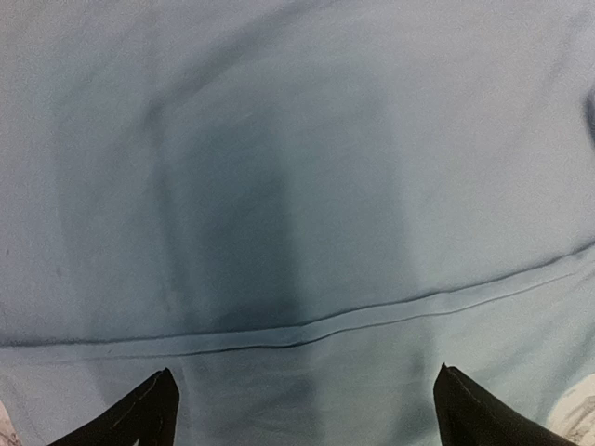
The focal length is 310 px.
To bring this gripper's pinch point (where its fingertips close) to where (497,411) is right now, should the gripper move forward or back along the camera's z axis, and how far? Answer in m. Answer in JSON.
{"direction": "back", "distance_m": 0.033}

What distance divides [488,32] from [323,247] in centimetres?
14.5

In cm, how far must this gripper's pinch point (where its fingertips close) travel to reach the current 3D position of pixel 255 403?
4.7

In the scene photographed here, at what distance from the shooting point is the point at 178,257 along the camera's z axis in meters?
0.12

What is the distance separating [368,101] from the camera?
12.2 cm

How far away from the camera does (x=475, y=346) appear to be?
131mm

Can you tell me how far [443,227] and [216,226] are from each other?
9.5 cm

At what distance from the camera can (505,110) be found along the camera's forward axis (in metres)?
0.13

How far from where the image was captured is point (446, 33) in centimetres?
12.4

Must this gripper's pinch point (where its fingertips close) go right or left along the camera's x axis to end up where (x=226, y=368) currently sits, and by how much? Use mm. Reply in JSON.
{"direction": "left", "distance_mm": 34}

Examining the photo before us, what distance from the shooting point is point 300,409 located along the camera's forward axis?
127 millimetres

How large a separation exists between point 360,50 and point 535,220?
0.393ft

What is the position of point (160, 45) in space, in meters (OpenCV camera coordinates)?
(-0.064, -0.082, 0.114)

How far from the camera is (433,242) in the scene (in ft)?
0.42

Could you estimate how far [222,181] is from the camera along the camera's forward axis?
0.12 m

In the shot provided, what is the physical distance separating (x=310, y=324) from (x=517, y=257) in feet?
0.35

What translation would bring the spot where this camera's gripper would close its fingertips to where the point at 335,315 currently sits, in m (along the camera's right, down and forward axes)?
(0.012, -0.018, 0.032)

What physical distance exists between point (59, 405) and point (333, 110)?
207mm

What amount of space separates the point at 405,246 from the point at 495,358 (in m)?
0.08

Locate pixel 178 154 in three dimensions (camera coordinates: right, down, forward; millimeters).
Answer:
(-50, -30, 117)

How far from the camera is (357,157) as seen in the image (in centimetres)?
12.3

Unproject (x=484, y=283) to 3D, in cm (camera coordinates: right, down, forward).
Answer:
(8.6, 2.6, 13.0)

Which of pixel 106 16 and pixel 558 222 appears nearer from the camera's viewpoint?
pixel 106 16
